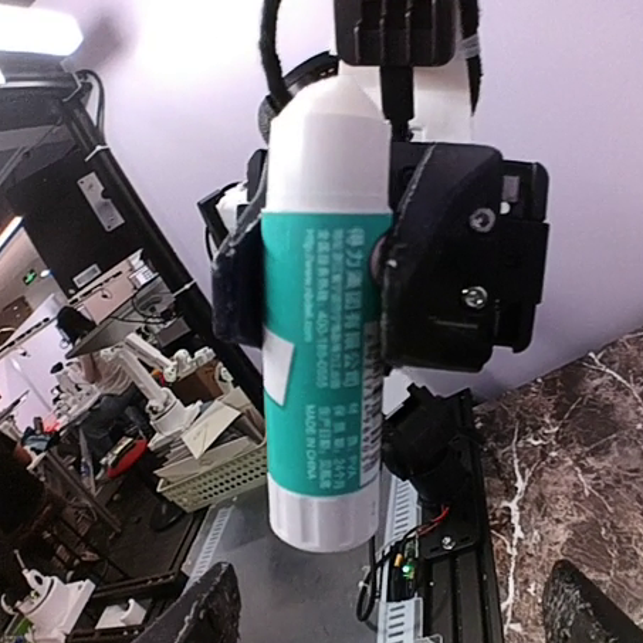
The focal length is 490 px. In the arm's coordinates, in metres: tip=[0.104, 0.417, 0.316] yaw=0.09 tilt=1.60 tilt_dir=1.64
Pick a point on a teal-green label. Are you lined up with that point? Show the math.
Teal-green label: at (322, 304)
Going straight down, the gripper lands at: (391, 588)
Error right in the picture ≈ 0.019 m (measured in the arm's xy plane; from this camera angle, the point appears left of the landing spot)
Error up in the picture ≈ 0.007 m
Picture right, in the arm's axes = (cos(yaw), sin(yaw)) = (cos(0.09), sin(0.09)) = (0.996, 0.090)
Picture up, in the arm's axes = (-sin(yaw), cos(yaw)) = (-0.090, 0.996)
Move = error right × picture right + error up × picture up = 0.019 × (0.996, 0.090) + 0.007 × (-0.090, 0.996) = (0.018, 0.009) m
New position = tip + move = (0.104, 0.417) + (0.018, 0.009) = (0.122, 0.426) m
Length of the move = √(0.018² + 0.009²) = 0.02012 m
Lined up (within 0.02 m)? 0.02012 ≥ 0.02, so no
